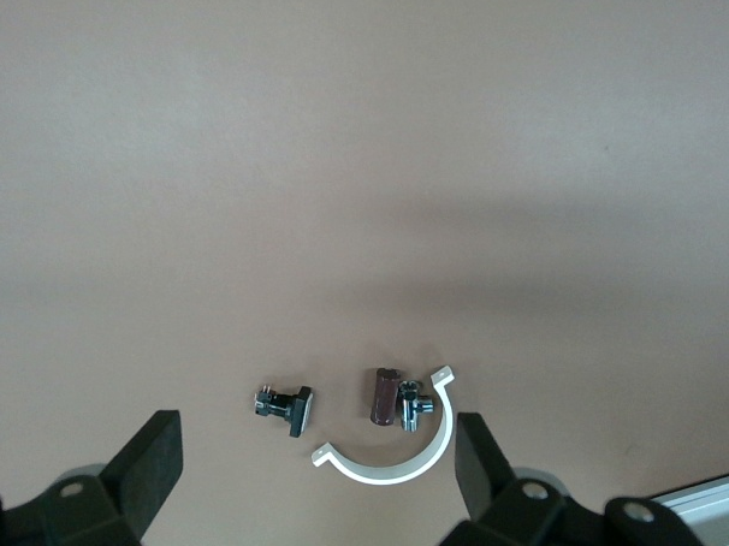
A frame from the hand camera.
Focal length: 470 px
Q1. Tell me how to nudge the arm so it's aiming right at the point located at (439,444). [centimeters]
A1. 12.0cm to the right and 19.1cm down, roughly.

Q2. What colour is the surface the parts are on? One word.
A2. Beige

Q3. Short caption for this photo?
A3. Small hardware parts between gripper fingers

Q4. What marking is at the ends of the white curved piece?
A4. Each end of the white curved piece has a small dot-like mark or hole.

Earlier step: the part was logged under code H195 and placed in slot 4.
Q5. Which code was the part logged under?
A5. The part was logged under code H195.

